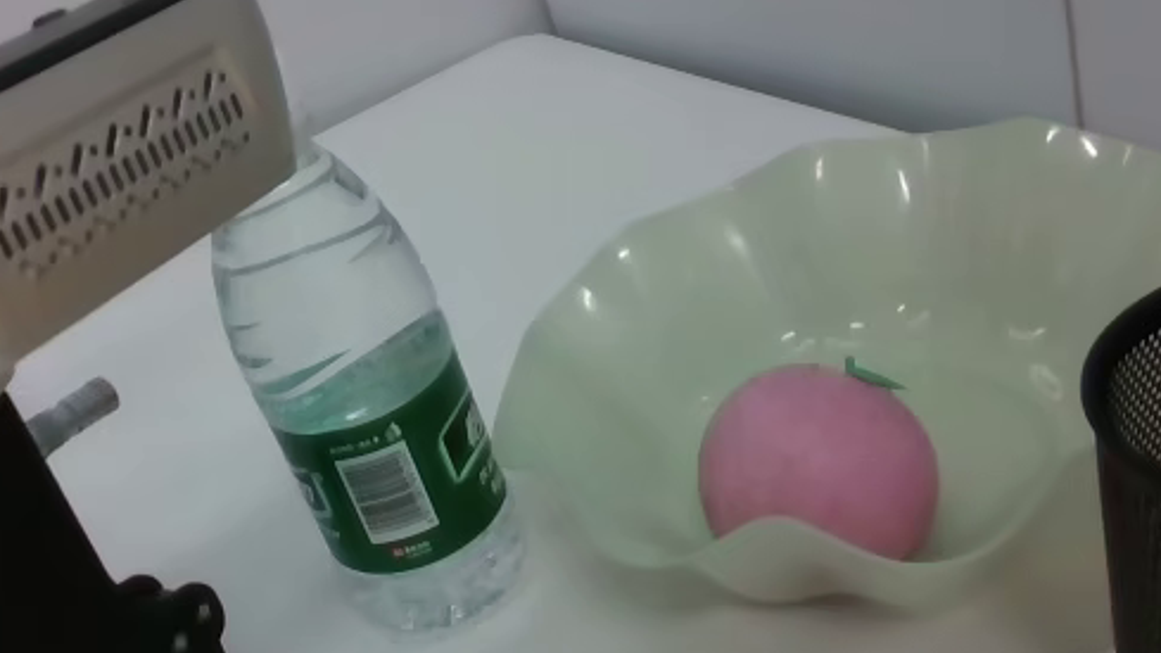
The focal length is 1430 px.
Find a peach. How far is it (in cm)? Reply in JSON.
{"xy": [815, 468], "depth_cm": 36.8}
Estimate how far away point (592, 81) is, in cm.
77.9
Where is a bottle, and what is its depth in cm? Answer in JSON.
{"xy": [376, 440], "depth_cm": 40.1}
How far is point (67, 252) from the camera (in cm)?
27.0
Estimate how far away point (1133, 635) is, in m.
0.289
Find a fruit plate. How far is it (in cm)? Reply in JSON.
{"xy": [815, 321], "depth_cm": 49.1}
